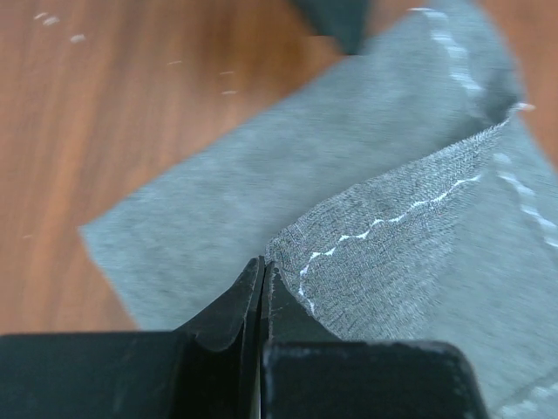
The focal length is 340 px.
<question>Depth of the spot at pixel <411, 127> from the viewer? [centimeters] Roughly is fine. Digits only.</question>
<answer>19</answer>
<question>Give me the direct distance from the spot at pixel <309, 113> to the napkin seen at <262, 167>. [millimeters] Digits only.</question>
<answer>42</answer>
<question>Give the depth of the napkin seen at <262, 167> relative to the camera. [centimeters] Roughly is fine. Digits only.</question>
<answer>20</answer>
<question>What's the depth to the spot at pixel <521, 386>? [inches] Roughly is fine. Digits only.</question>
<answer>8</answer>
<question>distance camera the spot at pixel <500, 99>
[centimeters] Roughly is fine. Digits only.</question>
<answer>19</answer>
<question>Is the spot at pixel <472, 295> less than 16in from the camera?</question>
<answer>Yes</answer>
